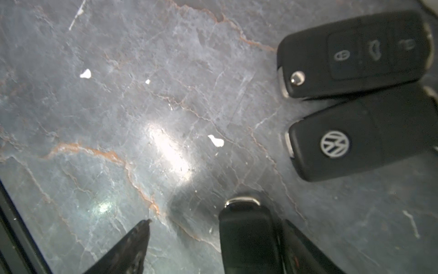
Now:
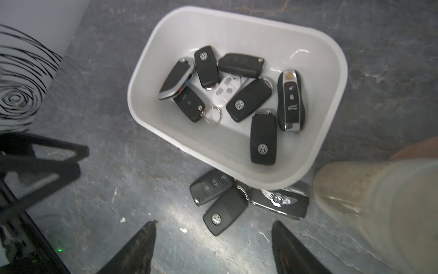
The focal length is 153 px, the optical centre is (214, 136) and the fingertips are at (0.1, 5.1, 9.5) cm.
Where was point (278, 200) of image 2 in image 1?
out of view
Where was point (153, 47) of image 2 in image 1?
out of view
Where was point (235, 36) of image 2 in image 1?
out of view
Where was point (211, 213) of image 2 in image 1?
[323, 127]
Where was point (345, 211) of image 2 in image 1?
out of view
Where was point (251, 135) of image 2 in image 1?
out of view
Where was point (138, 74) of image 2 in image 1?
out of view
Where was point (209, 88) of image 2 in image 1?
out of view
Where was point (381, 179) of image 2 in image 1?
out of view
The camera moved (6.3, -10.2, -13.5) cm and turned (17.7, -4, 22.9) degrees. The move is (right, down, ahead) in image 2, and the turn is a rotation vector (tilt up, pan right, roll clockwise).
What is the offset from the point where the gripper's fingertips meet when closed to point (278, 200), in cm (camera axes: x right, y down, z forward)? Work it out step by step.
Same point in image 1: out of view, so can't triangulate
Estimated depth ~ 18.8 cm
Right of the camera ~ 7.9 cm
Down from the camera ~ 7.4 cm
From the fingertips = (right, down, depth) - fingertips = (7.9, 7.4, 18.8) - (0.1, 5.1, 9.5) = (7.8, 2.3, 9.3) cm
Would closing now pinch that exact spot? no
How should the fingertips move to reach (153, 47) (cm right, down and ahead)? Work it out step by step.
Same point in image 1: out of view, so can't triangulate
Estimated depth ~ 23.3 cm
Right of the camera ~ -9.3 cm
Down from the camera ~ -12.7 cm
From the fingertips = (right, down, depth) - fingertips = (-9.3, -12.7, 23.3) - (0.1, 5.1, 9.5) = (-9.4, -17.8, 13.8) cm
Would closing now pinch that exact spot? no
